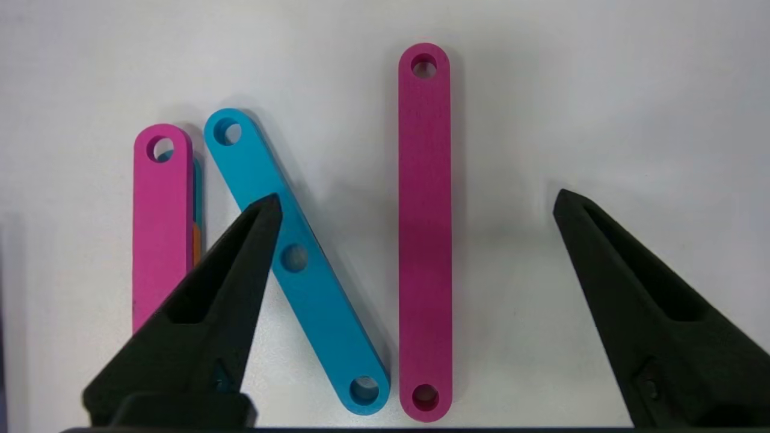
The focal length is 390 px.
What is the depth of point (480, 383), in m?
0.13
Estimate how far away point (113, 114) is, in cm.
14.8
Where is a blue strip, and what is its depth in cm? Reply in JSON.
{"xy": [346, 353], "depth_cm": 13.1}
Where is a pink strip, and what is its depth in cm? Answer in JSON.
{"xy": [423, 92], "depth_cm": 13.3}
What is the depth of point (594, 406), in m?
0.13
